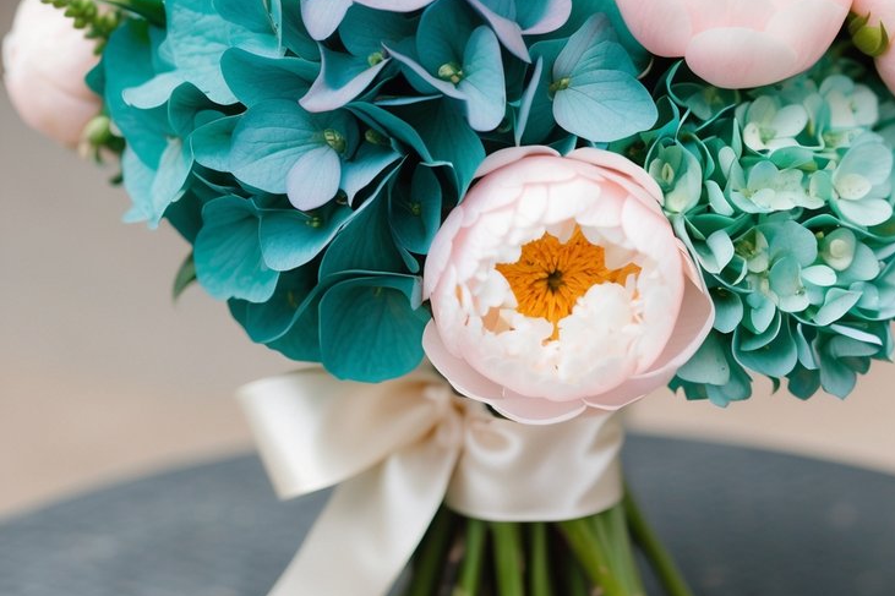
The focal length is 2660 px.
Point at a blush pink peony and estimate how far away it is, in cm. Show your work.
Pixel: (560, 286)
Opposite edges: (423, 284), (705, 293)
Apparent size = √((705 - 423)² + (293 - 284)²) = 282 px
True size ≈ 6.7 cm
Distance = focal length × true size / apparent size = 2660 × 6.7 / 282 = 63.2 cm
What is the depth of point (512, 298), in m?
0.627
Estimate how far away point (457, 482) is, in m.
0.734
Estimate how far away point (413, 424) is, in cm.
73.6
